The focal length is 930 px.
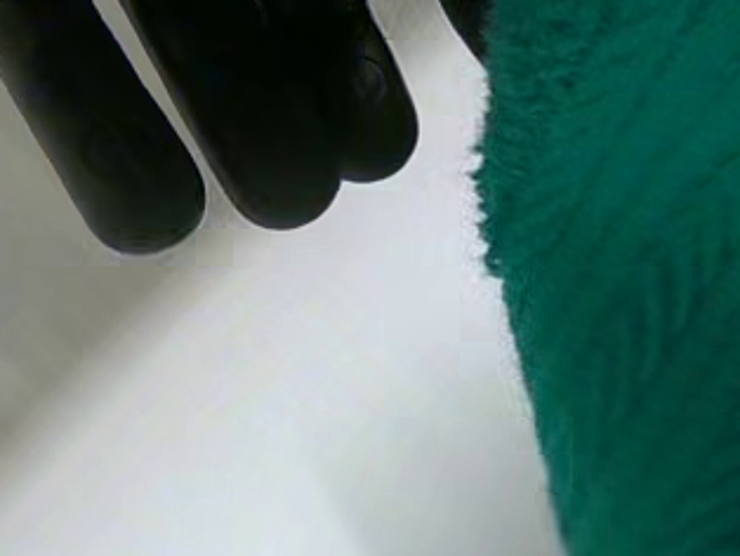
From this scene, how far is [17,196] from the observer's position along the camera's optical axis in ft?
1.922

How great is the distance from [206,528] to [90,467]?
15.7 centimetres

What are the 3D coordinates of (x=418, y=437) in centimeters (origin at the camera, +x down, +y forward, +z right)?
(6.6, 38.6, 2.0)

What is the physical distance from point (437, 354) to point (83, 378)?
1.034 ft

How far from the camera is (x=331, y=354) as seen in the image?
1.547 feet

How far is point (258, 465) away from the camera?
1.467 feet

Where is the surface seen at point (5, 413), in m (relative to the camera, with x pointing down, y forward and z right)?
(0.090, 0.625, -0.243)

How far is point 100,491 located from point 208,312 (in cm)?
13.3

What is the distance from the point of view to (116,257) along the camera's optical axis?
619 millimetres

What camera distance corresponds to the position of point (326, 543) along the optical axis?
37.6cm

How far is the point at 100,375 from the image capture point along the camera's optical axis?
0.638m

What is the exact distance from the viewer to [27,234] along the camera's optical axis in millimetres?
594

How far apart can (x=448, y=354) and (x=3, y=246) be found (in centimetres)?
32.7

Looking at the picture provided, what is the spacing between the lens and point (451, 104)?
0.582 metres

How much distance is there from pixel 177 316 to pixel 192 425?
5.25 inches

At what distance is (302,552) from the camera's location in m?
0.380

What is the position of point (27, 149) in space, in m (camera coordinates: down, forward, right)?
(-0.081, 0.579, -0.215)

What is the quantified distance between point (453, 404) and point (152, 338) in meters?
0.311
